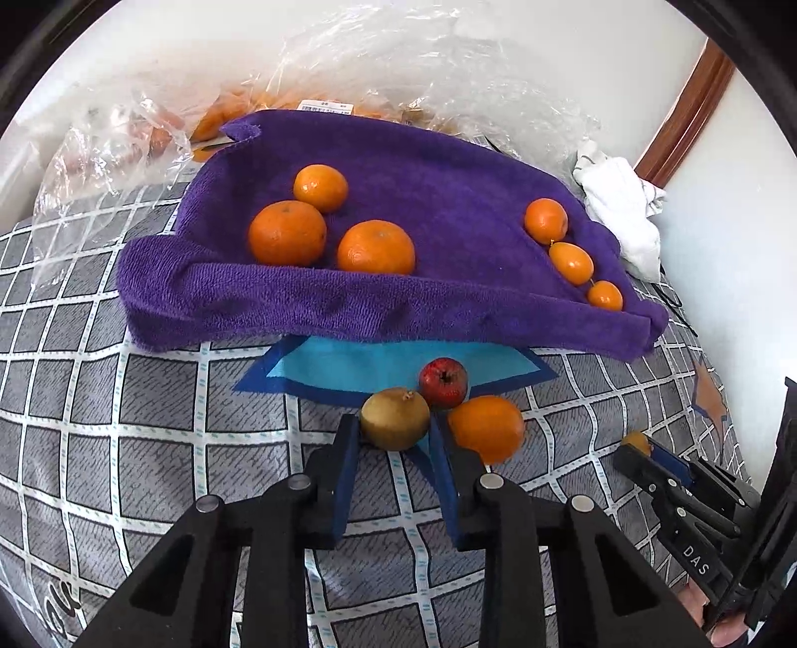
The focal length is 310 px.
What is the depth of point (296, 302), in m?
0.12
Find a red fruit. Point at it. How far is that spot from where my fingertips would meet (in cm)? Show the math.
Where the fingertips would meet: pixel (393, 426), depth ≈ 13.1 cm
Red fruit: pixel (444, 379), depth ≈ 13.0 cm
Forward = object depth - fingertip depth = 13.0 - 13.1 = -0.1 cm
Right of the fingertips ≈ 2.2 cm
Down from the fingertips ≈ -2.1 cm
Total distance = sqrt(forward^2 + right^2 + down^2) = sqrt((-0.1)^2 + 2.2^2 + (-2.1)^2) = 3.0 cm
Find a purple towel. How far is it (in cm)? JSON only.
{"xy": [444, 210], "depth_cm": 22.1}
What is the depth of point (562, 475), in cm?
14.0
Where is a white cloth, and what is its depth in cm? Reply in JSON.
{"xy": [621, 201], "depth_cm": 27.5}
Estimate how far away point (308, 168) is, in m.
0.16
